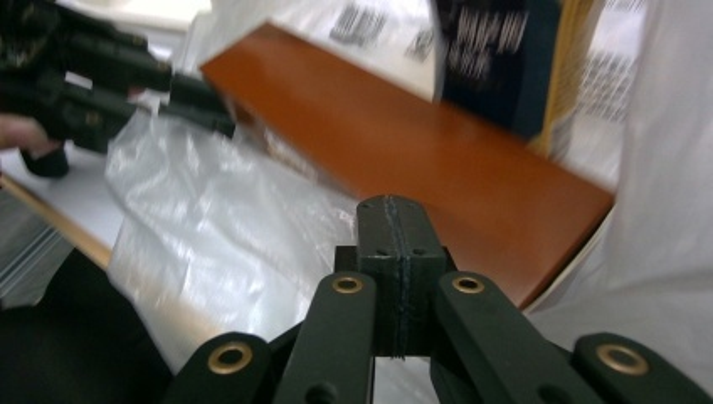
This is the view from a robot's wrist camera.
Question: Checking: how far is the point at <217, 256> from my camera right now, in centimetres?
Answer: Estimated at 17.1 centimetres.

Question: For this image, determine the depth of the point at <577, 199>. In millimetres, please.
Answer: About 135 millimetres from the camera.

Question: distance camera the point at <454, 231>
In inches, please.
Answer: Somewhere near 4.7 inches.

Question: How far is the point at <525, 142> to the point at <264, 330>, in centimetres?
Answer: About 13.3 centimetres.

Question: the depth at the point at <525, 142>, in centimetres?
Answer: 15.6 centimetres from the camera.

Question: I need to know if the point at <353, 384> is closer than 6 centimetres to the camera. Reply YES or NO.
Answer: YES.

